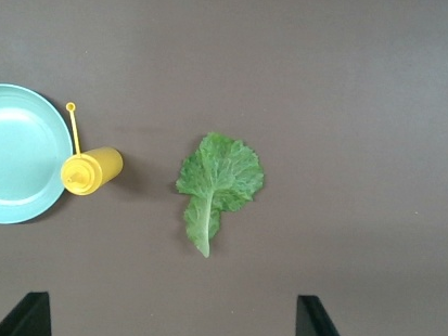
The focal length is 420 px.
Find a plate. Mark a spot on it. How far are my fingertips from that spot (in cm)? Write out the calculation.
Where the fingertips would meet: pixel (178, 304), depth ≈ 16.4 cm
Plate: pixel (1, 139), depth ≈ 60.3 cm
Ahead = object depth - fingertip depth = 60.3 - 16.4 = 43.9 cm
Right of the fingertips ≈ -28.4 cm
Down from the fingertips ≈ -7.8 cm
Total distance = sqrt(ahead^2 + right^2 + down^2) = sqrt(43.9^2 + (-28.4)^2 + (-7.8)^2) = 52.9 cm
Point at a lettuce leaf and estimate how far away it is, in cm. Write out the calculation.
Location: (222, 176)
Edge pixels: (185, 221), (245, 145)
Apparent size = sqrt((245 - 185)^2 + (221 - 145)^2) = 97 px
Actual size ≈ 14.0 cm
Distance = focal length * actual size / apparent size = 420 * 14.0 / 97 = 60.6 cm
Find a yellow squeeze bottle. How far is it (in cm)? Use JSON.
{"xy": [86, 171], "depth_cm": 46.4}
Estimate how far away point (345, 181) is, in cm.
61.9
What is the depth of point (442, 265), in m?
0.629
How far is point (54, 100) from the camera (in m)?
0.607
